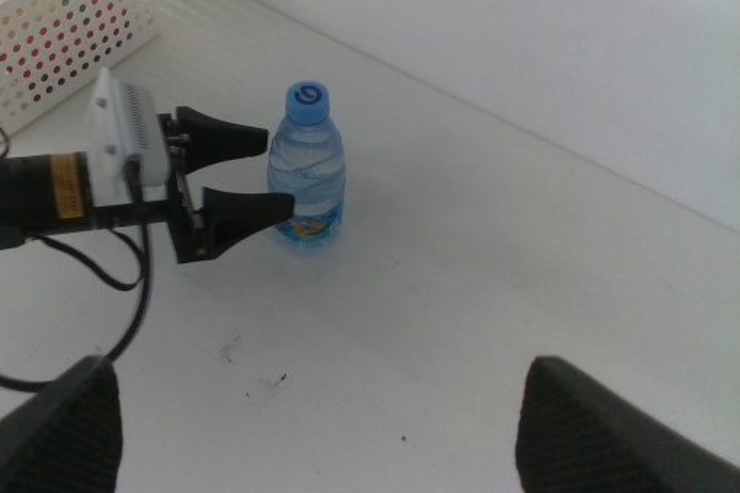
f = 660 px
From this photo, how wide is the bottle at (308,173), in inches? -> 2.3 in
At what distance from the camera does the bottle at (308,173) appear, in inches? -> 19.5 in
